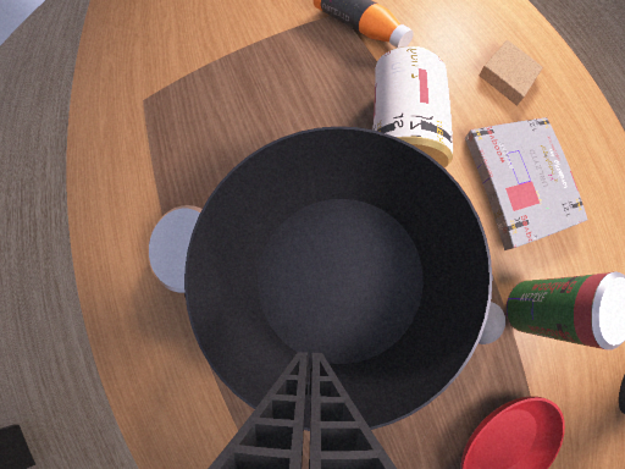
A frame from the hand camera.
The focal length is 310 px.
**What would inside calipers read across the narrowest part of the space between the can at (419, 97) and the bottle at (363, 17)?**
47 mm

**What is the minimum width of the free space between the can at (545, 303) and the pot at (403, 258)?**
67 mm

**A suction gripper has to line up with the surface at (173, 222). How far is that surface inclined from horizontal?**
0 deg

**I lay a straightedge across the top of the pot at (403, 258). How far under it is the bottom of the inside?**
95 mm

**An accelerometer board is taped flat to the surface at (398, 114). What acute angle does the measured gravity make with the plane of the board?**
61 deg

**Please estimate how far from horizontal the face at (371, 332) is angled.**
0 deg

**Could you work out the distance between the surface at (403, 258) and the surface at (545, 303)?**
136 mm

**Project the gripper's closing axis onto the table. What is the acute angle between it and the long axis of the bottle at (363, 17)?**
45 deg

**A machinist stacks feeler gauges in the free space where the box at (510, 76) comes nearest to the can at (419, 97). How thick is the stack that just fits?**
75 mm

